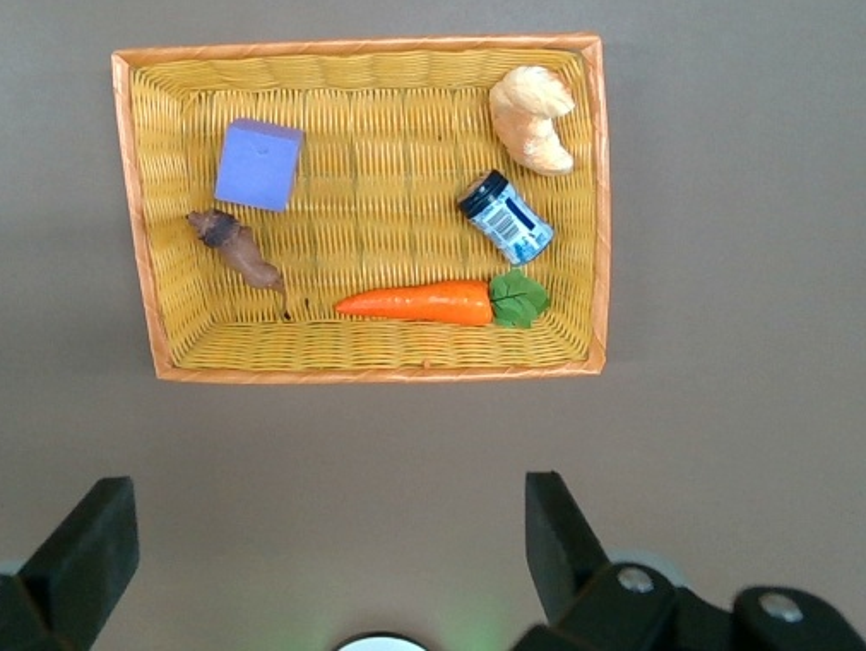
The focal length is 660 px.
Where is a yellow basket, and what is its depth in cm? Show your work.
Location: (141, 225)
Edge pixels: (130, 220), (611, 203)
Span in the image = √((611 − 130)² + (220 − 203)²) = 481 px
True span ≈ 39.9 cm
Depth = focal length × true span / span in the image = 660 × 39.9 / 481 = 54.7 cm
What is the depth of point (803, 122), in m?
0.58
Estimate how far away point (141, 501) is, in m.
0.67
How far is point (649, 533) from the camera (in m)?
0.66
